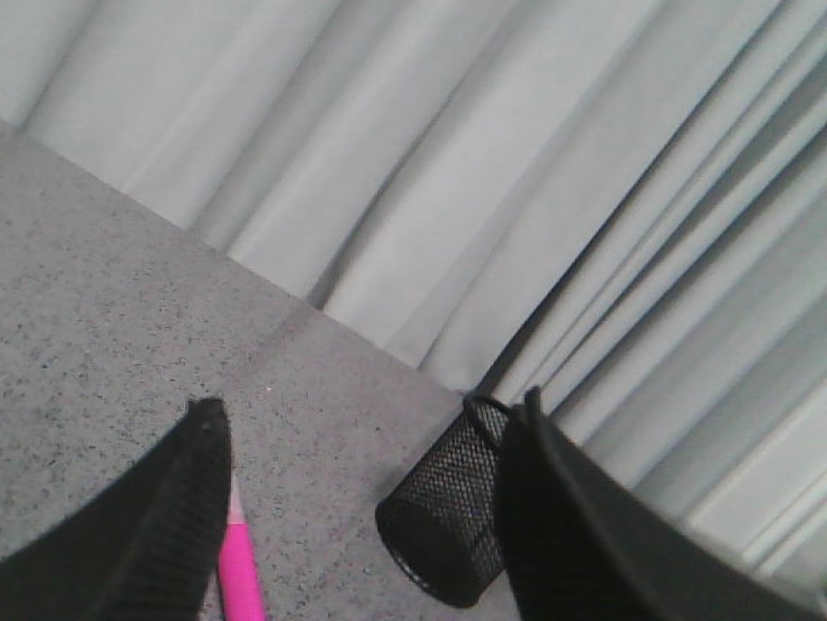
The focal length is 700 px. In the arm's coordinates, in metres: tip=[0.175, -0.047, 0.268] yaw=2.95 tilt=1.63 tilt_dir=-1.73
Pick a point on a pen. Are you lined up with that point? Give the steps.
Pen: at (238, 576)
Spot straight below the gripper: below the picture
Gap right in the picture ≈ 0.048 m
Gap up in the picture ≈ 0.155 m
Picture right, in the arm's axes = (cos(yaw), sin(yaw)) = (cos(2.95), sin(2.95)) = (-0.982, 0.190)
Picture up, in the arm's axes = (-sin(yaw), cos(yaw)) = (-0.190, -0.982)
Move = gap right * picture right + gap up * picture up = 0.048 * (-0.982, 0.190) + 0.155 * (-0.190, -0.982) = (-0.077, -0.143) m
Goal = tip + move = (0.175, -0.047) + (-0.077, -0.143) = (0.098, -0.190) m
Distance to move = sqrt((-0.077)^2 + (-0.143)^2) = 0.162 m
Lined up (within 0.02 m)? 0.162 >= 0.02, so no
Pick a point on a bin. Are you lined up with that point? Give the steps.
Bin: at (448, 524)
Spot straight below the gripper: below the picture
Gap right in the picture ≈ 0.164 m
Gap up in the picture ≈ 0.253 m
Picture right, in the arm's axes = (cos(yaw), sin(yaw)) = (cos(2.95), sin(2.95)) = (-0.982, 0.190)
Picture up, in the arm's axes = (-sin(yaw), cos(yaw)) = (-0.190, -0.982)
Move = gap right * picture right + gap up * picture up = 0.164 * (-0.982, 0.190) + 0.253 * (-0.190, -0.982) = (-0.209, -0.217) m
Goal = tip + move = (0.175, -0.047) + (-0.209, -0.217) = (-0.034, -0.264) m
Distance to move = sqrt((-0.209)^2 + (-0.217)^2) = 0.301 m
Lined up (within 0.02 m)? 0.301 >= 0.02, so no
